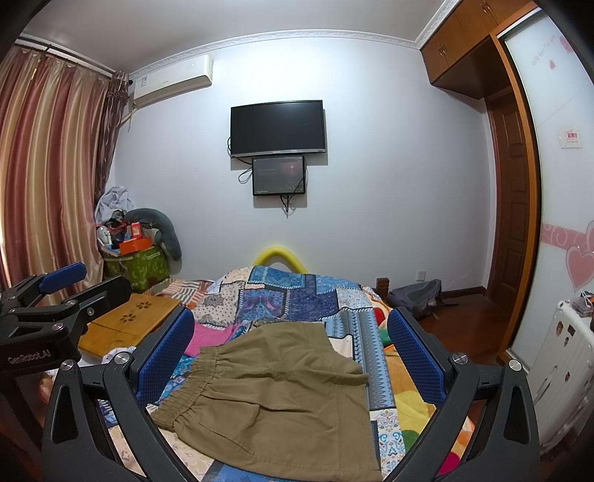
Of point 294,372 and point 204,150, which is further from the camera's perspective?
point 204,150

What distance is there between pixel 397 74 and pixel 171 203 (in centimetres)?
232.3

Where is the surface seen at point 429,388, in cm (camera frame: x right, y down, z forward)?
(5.6, 5.7, 6.6)

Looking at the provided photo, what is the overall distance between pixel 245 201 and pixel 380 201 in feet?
3.493

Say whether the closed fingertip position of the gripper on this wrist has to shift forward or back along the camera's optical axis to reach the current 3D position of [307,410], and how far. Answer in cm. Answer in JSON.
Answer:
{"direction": "forward", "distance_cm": 19.9}

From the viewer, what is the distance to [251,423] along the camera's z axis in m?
0.271

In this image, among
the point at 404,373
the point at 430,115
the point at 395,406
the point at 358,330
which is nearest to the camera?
the point at 395,406

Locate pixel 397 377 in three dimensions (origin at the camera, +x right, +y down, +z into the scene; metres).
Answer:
(0.252, 0.311, 0.430)

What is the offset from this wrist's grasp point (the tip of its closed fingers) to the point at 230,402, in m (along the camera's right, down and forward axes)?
(-0.102, 0.230, 0.183)

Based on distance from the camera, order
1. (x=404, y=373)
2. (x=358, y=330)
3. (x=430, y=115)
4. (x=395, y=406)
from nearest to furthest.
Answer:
(x=395, y=406) < (x=404, y=373) < (x=358, y=330) < (x=430, y=115)

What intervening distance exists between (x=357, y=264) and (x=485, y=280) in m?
1.500

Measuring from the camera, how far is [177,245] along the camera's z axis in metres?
1.775

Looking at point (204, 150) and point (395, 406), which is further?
point (204, 150)

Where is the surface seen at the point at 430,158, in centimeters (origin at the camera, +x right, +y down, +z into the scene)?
(118.9, -74.1, 158.3)

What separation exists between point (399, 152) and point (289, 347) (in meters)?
1.719

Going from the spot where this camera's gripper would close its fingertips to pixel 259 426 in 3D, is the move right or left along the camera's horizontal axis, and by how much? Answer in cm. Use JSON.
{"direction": "left", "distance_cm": 5.0}

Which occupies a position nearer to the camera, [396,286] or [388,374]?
[388,374]

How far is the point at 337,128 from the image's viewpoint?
1594 mm

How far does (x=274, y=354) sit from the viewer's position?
0.468 m

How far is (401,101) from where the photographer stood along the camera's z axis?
4.910ft

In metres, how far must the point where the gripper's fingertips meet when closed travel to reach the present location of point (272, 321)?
0.574

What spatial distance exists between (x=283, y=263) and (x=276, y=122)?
1.104m

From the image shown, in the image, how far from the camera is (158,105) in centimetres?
162.7

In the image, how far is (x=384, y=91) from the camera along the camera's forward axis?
149.0 centimetres

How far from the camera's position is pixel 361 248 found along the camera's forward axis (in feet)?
5.841

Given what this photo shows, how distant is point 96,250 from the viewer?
4.580 feet

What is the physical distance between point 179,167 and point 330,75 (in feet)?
4.950
